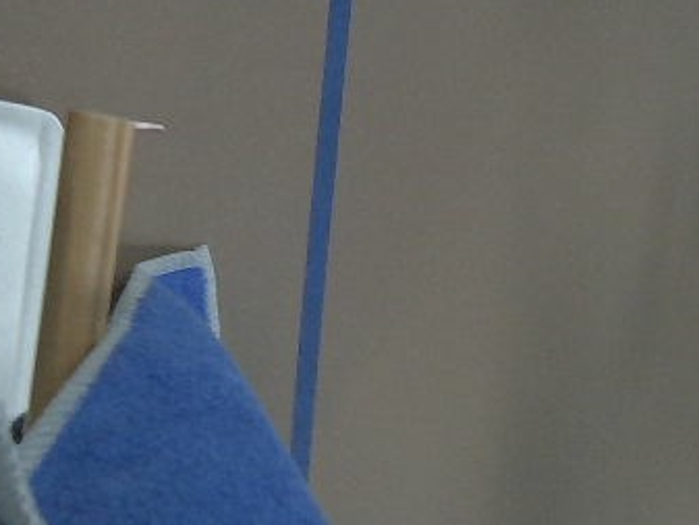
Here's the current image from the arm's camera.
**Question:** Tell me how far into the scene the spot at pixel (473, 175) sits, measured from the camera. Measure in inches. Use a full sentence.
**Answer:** Measured from the camera, the spot at pixel (473, 175) is 16.7 in away.

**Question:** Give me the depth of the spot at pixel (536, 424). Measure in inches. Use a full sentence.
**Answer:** The spot at pixel (536, 424) sits 18.9 in from the camera.

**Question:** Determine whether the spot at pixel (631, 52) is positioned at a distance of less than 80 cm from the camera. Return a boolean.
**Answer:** True

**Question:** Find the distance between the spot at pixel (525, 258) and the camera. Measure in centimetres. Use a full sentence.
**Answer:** From the viewpoint of this photo, the spot at pixel (525, 258) is 45.3 cm away.

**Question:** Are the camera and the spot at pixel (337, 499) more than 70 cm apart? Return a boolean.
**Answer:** False

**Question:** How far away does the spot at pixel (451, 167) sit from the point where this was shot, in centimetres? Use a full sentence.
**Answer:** The distance between the lens and the spot at pixel (451, 167) is 41.4 cm.

